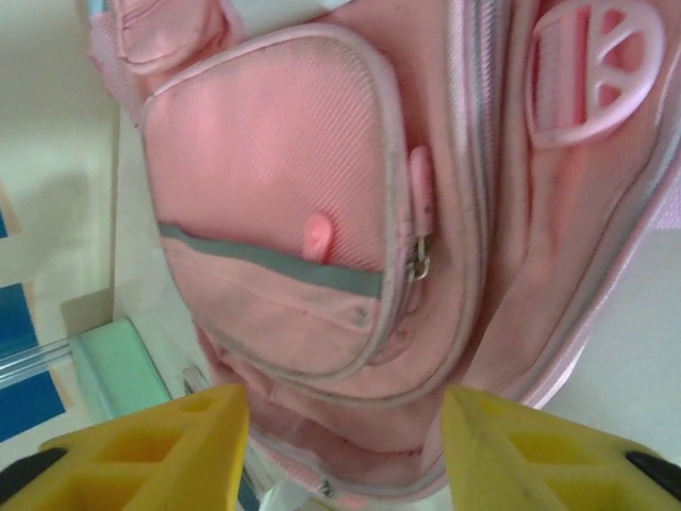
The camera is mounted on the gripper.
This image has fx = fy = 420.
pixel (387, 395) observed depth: 18 centimeters.
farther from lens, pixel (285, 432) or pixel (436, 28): Pixel (285, 432).
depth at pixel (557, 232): 12 centimeters.
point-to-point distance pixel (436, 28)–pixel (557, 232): 7 centimeters.
